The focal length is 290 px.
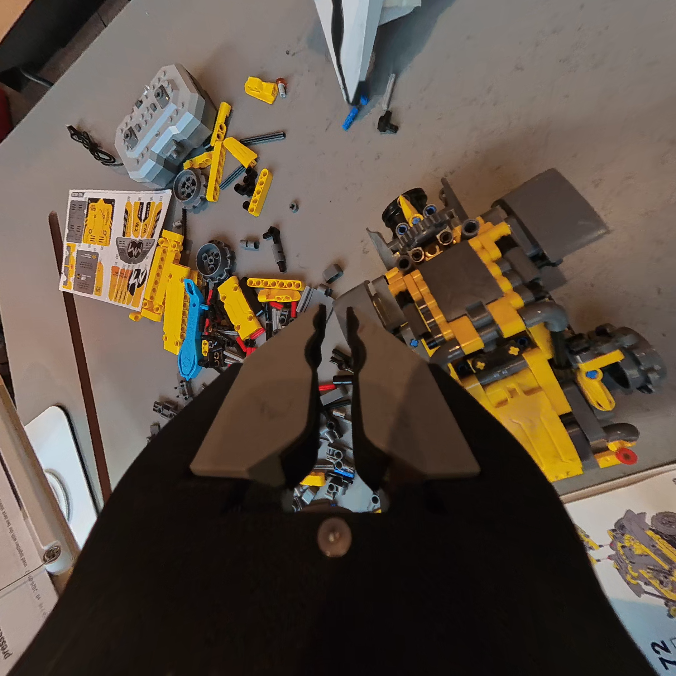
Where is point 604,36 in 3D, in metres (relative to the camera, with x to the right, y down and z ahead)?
(0.160, -0.181, 0.171)

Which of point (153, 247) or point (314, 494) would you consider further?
point (153, 247)

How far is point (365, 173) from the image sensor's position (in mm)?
226

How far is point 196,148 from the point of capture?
0.948ft

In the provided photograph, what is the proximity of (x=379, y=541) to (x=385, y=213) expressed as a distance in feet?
0.58

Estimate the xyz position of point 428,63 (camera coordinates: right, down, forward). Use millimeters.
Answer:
(66, -199, 207)

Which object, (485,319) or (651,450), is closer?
(485,319)

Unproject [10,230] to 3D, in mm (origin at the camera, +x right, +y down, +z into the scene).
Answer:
(-473, -157, 416)

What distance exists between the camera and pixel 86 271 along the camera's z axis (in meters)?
0.35

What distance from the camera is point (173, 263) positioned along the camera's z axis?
28.0cm

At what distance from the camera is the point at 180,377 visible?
0.30m

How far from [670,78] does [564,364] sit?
18.0 centimetres

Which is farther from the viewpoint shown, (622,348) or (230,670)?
(622,348)

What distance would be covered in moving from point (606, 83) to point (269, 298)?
261 mm

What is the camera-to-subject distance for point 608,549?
174 millimetres

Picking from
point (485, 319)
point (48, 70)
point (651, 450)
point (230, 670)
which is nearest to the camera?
point (230, 670)

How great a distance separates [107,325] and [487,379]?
0.40 metres

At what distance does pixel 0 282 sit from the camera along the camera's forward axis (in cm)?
42.9

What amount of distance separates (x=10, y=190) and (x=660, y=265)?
726 mm

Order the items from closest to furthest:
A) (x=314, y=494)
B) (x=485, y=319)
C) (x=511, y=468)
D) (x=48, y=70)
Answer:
(x=511, y=468), (x=485, y=319), (x=314, y=494), (x=48, y=70)

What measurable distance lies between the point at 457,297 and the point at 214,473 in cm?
10.9

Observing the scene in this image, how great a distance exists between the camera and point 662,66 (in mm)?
162

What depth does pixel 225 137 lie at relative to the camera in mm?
275
